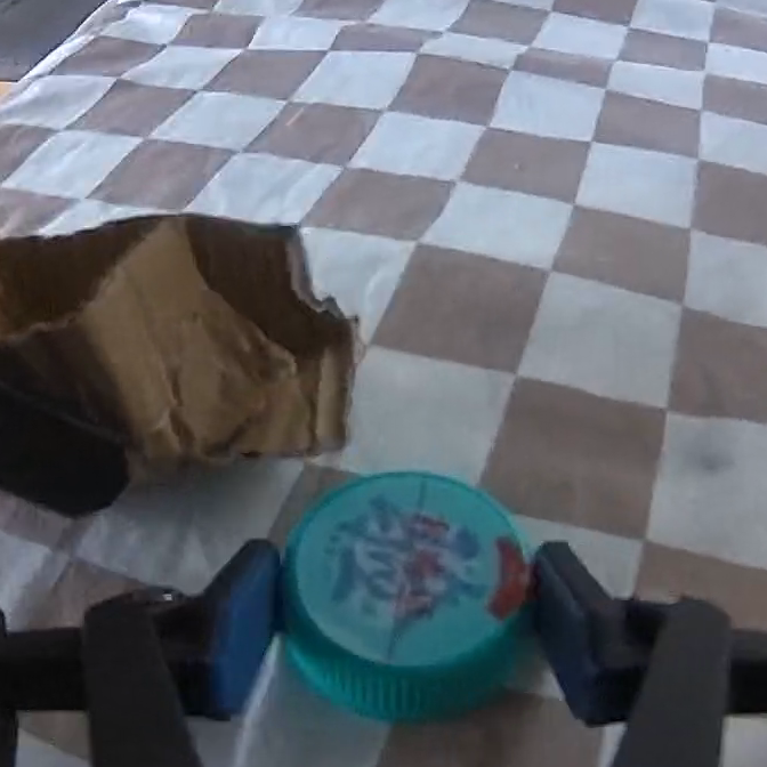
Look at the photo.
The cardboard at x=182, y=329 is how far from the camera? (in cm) Roughly 15.9 cm.
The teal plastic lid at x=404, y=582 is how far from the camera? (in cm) Roughly 13.0 cm.
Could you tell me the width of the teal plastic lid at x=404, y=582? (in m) Maybe 0.038 m.
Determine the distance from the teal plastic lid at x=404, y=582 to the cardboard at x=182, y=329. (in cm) roughly 6.5 cm
